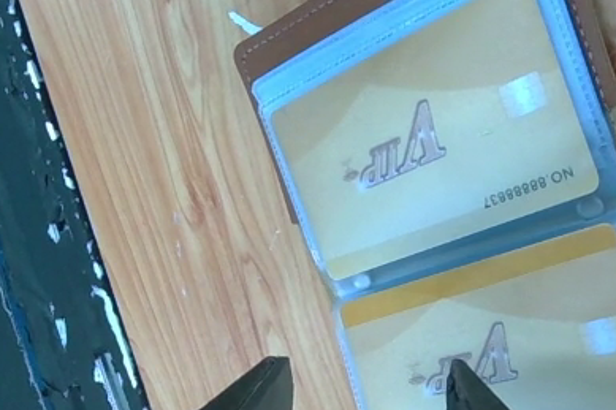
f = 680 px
The physical width of the yellow-gold credit card at (x=436, y=141) comes out to 5.3 centimeters.
Measured from the camera, the card holder at (x=436, y=94) is 17.5 centimeters away.
distance from the card holder at (x=436, y=94) to the yellow-gold credit card at (x=436, y=141) is roughly 1.2 centimeters
